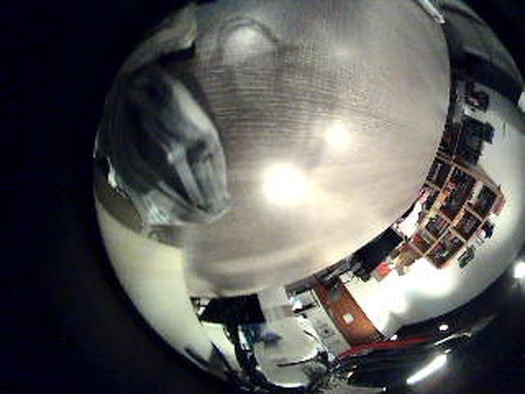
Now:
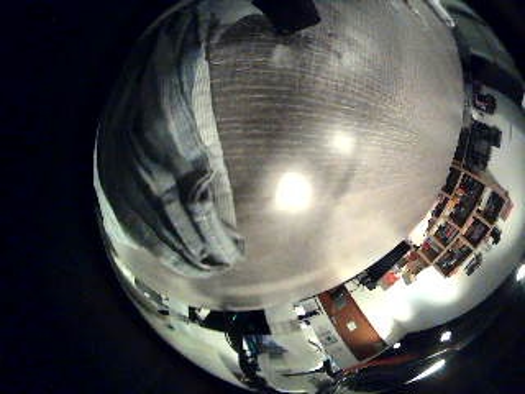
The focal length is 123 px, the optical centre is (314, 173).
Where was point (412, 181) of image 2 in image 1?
[389, 164]
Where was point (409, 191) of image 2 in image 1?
[387, 174]
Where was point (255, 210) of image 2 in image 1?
[243, 180]
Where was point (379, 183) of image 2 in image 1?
[352, 161]
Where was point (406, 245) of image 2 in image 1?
[396, 235]
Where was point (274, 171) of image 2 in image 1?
[258, 146]
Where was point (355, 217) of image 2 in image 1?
[332, 193]
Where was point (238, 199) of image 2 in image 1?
[230, 169]
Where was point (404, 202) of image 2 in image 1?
[383, 185]
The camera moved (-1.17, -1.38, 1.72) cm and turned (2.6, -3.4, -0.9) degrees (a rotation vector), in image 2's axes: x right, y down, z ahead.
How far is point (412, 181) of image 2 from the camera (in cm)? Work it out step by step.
Same point in image 1: (389, 164)
Lens distortion: too large to triangulate
Estimated depth ≈ 13.1 cm
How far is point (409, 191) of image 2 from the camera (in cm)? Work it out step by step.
Same point in image 1: (387, 174)
Lens distortion: too large to triangulate
Estimated depth ≈ 14.0 cm
